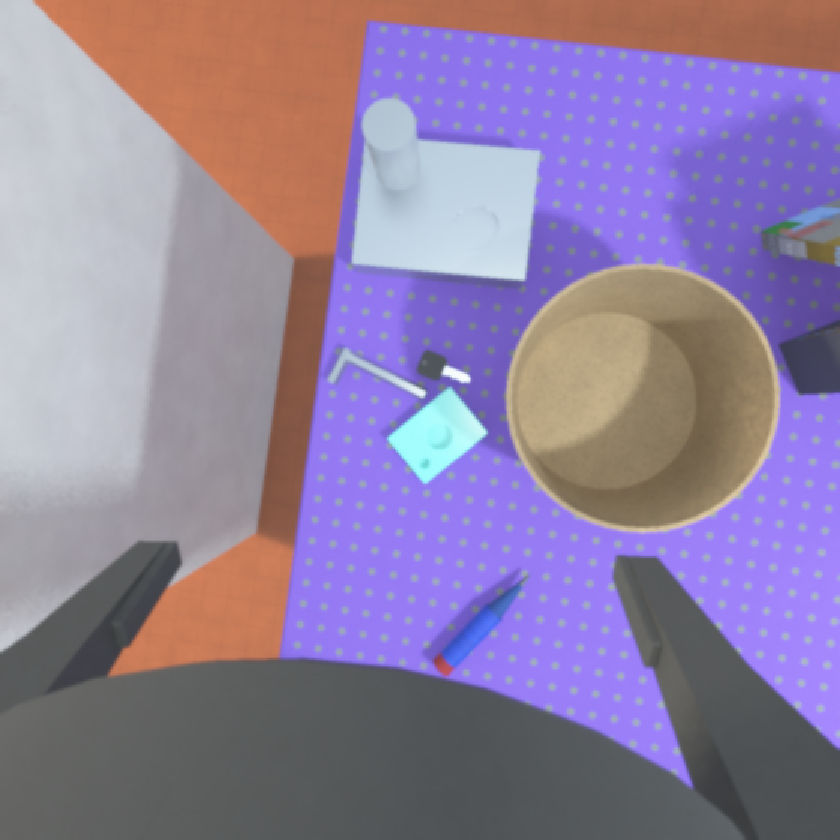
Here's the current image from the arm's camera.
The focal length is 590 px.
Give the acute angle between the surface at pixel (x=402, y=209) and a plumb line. 90°
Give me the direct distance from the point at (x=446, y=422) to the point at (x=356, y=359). 3.2 in
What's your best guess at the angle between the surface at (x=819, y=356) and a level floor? 90°
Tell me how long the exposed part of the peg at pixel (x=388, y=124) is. 2.5 in
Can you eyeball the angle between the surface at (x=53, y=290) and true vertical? 0°
